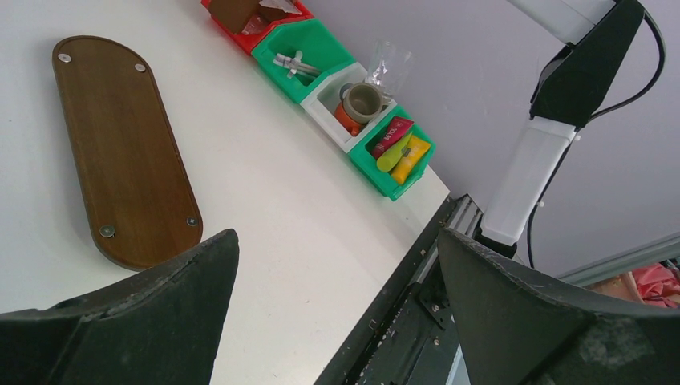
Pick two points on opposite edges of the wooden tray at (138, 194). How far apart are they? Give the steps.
Real size ~ 10.7 cm
Opposite edges: (75, 163), (172, 131)
Size in the image = sqrt((172 - 75)**2 + (163 - 131)**2) = 102 px
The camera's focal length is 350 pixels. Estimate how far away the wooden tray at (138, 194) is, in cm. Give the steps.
Distance from the camera = focal length * real size / size in the image = 350 * 10.7 / 102 = 36.7 cm
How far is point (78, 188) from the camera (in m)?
0.35
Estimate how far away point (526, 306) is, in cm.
7.8
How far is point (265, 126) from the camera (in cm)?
55.8
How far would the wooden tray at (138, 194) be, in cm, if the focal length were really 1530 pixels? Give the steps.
Distance from the camera = focal length * real size / size in the image = 1530 * 10.7 / 102 = 160.5 cm
